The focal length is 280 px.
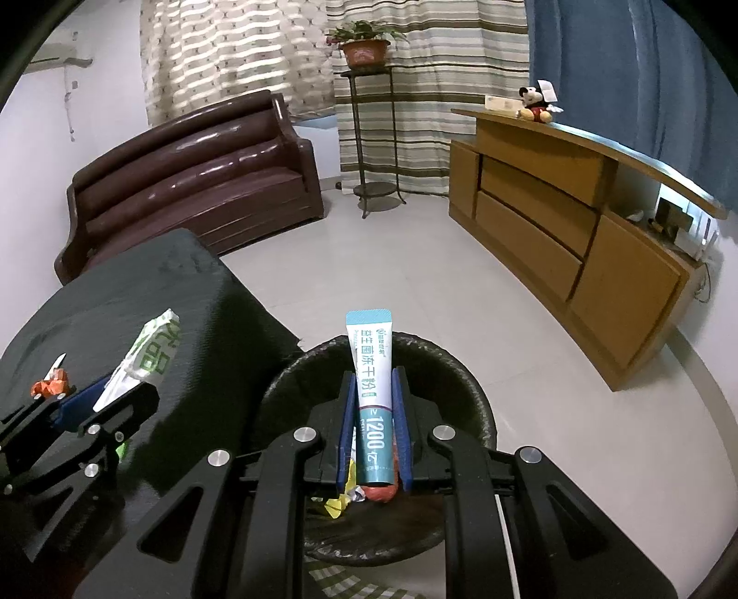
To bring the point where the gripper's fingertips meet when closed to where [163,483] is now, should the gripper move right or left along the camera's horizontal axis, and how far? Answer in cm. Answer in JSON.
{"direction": "left", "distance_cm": 12.5}

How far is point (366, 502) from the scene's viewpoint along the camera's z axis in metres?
0.265

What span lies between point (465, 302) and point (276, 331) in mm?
886

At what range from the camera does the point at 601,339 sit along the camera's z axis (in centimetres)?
68.9

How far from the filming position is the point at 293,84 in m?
1.532

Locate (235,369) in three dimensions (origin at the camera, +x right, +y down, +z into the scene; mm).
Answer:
(-122, 52, 227)

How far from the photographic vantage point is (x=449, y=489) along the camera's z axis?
0.202 ft

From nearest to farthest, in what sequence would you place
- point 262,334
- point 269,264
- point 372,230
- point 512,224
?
point 262,334, point 512,224, point 269,264, point 372,230

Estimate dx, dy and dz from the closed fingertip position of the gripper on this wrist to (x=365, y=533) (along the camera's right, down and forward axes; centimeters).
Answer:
(-0.8, 15.3, 5.6)

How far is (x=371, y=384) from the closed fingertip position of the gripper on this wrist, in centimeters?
1.6

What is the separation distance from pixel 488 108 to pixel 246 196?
133.8 cm

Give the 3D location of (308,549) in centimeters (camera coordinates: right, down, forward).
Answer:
(-5.1, 18.9, 15.9)

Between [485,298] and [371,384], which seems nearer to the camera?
[371,384]

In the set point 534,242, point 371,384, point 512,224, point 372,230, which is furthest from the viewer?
point 372,230

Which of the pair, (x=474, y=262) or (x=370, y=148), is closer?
(x=474, y=262)

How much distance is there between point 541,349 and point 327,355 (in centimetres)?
82.3

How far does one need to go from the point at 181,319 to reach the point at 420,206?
174.8cm

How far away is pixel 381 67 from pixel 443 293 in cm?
132.6

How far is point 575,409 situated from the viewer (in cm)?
65.7

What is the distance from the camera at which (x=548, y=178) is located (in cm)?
72.2

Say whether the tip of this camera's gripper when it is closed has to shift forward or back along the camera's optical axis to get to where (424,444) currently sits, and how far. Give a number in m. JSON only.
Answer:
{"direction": "back", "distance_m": 0.053}

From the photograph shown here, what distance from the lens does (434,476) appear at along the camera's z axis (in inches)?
2.49

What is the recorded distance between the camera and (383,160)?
174.7 cm

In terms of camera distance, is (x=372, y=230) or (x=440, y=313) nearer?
(x=440, y=313)

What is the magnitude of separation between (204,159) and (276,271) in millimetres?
1156

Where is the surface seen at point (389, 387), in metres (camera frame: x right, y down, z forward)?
(0.007, 0.032, 0.116)

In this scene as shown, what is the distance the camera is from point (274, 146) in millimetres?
1656
